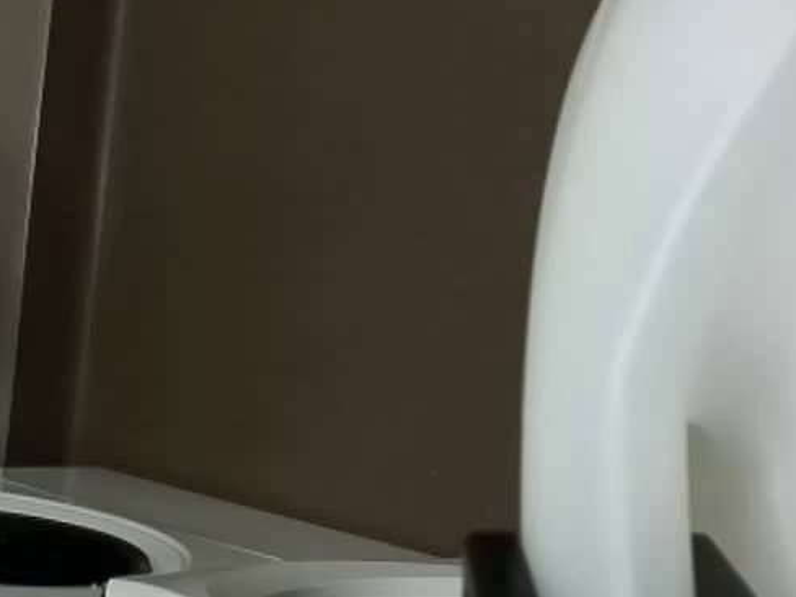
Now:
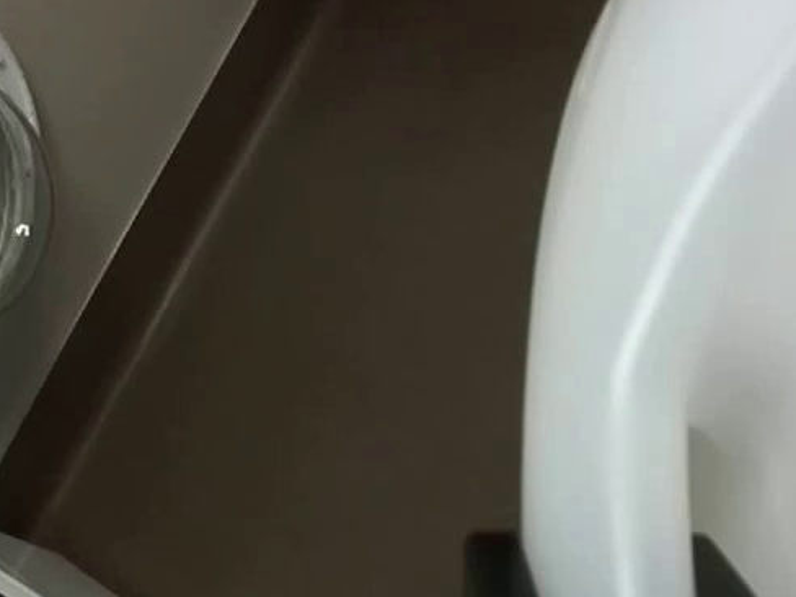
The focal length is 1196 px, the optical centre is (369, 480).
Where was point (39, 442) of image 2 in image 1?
[41, 372]
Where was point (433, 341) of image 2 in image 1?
[364, 135]
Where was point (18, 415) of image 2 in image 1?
[10, 353]
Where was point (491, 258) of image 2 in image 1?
[390, 30]
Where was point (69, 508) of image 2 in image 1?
[91, 424]
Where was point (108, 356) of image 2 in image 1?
[70, 267]
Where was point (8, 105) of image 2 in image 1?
out of view
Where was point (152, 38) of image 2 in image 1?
out of view
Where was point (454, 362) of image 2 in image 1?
[391, 148]
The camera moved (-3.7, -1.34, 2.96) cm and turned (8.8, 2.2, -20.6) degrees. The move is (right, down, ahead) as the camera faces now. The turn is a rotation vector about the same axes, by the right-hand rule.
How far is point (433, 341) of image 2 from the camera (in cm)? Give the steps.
Match in image 1: (364, 135)
Lens distortion: small
With the camera's turn undone = (364, 135) rotated by (-8.8, -2.2, 20.6) degrees = (406, 335)
Shift in x = 406 − 433 = -27 px
Pixels from centre = 406 − 369 = 37 px
Depth = (focal length × move right − pixels from centre × move ahead) / shift = (1196 × (-3.7) − 37 × 2.96) / (-27) = (-4425.2 − 109.52) / (-27) = -4534.72 / (-27) = 168.0 cm
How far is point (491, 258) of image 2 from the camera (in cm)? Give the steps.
Match in image 1: (390, 30)
Lens distortion: small
With the camera's turn undone = (390, 30) rotated by (-8.8, -2.2, 20.6) degrees = (463, 253)
Shift in x = 463 − 491 = -28 px
Pixels from centre = 463 − 369 = 94 px
Depth = (focal length × move right − pixels from centre × move ahead) / shift = (1196 × (-3.7) − 94 × 2.96) / (-28) = (-4425.2 − 278.24) / (-28) = -4703.44 / (-28) = 168.0 cm
